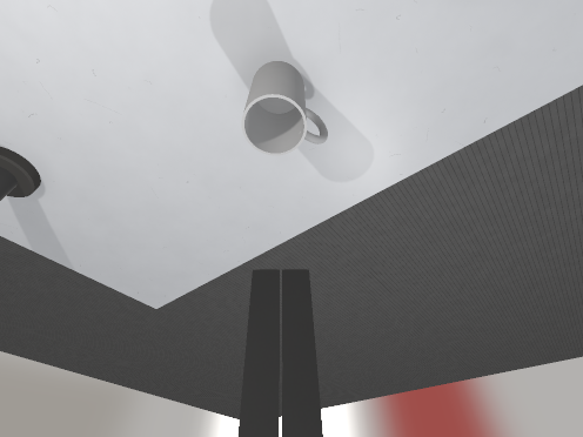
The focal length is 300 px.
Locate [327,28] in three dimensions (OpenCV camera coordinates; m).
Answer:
(0.041, -0.220, 0.342)

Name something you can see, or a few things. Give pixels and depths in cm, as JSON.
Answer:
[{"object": "mug", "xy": [277, 115], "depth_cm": 40.4}]

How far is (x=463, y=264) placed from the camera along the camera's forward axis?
2.15 meters

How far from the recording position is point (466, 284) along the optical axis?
2.33 meters

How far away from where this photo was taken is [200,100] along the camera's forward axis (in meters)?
0.40

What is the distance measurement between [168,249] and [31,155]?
0.27 metres

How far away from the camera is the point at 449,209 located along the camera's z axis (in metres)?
1.78

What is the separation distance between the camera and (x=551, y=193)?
168.8cm

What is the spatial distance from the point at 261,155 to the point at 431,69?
25.6 cm

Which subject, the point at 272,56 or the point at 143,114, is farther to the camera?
the point at 143,114

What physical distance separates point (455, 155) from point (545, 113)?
0.40m

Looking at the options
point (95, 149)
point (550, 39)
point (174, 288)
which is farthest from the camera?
point (174, 288)

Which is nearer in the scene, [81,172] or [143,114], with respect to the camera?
[143,114]

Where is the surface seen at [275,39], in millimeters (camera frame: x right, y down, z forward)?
(-19, -213, 350)

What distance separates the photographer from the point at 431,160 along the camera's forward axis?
46.4 cm

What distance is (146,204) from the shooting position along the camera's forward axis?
0.53m

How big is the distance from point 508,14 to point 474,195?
1.59 meters

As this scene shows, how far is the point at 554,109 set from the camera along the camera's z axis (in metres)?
1.35
